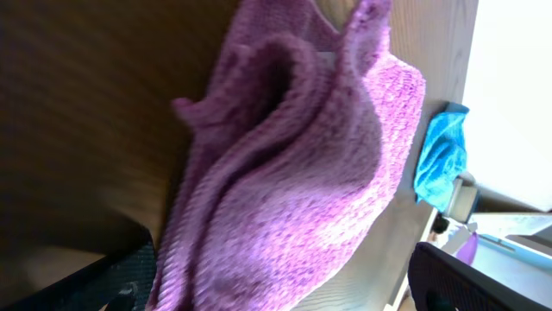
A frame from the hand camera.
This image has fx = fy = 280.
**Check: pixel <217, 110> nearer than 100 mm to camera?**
Yes

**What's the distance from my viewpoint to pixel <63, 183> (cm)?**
7.1 cm

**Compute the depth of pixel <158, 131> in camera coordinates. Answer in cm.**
8.7 cm

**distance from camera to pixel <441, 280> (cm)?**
7.6 cm

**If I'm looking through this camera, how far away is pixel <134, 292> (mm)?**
84 mm

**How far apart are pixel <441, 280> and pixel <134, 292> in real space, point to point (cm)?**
8.9 cm

